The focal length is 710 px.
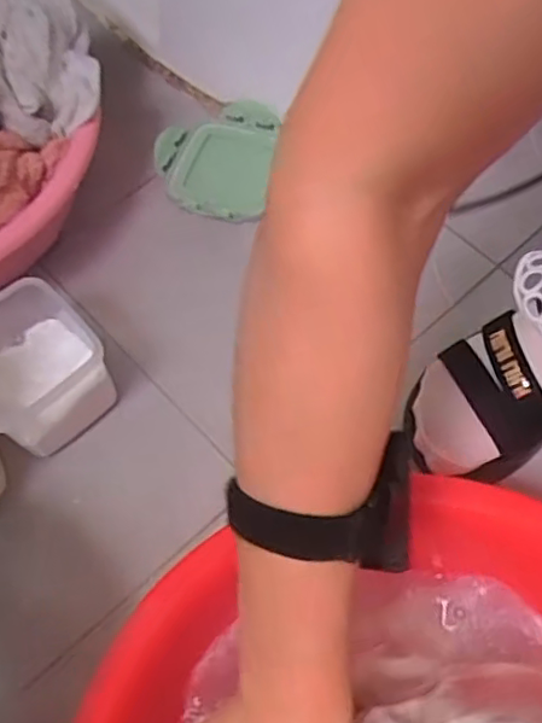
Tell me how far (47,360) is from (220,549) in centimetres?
24.6

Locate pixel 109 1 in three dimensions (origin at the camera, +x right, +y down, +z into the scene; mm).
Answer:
(-184, -409, 841)

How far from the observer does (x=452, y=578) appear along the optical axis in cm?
47.5

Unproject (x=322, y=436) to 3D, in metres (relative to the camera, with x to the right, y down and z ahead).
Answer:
(0.020, 0.029, 0.276)

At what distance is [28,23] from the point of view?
0.59 metres

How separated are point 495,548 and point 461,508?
0.04 metres

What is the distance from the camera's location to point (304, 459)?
0.28 m

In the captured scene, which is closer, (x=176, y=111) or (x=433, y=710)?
(x=433, y=710)

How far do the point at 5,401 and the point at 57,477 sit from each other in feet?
0.24

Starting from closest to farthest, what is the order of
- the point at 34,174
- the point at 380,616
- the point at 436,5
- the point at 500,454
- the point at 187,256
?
the point at 436,5 < the point at 380,616 < the point at 500,454 < the point at 34,174 < the point at 187,256

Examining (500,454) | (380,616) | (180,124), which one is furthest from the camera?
(180,124)

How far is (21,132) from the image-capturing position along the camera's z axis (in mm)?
584

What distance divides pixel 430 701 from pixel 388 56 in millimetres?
338

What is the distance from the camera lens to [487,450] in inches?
20.86

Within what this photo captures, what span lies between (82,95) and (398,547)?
1.449ft

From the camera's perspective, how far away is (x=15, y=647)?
52.2 cm

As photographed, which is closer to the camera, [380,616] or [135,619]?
[135,619]

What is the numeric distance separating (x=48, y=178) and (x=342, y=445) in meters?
0.42

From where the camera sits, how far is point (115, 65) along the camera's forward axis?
747 mm

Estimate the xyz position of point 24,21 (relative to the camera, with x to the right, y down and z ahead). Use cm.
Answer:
(-19.6, -27.0, 58.7)

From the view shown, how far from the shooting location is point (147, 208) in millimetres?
683

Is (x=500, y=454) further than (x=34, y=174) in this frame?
No

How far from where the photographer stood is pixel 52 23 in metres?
0.61
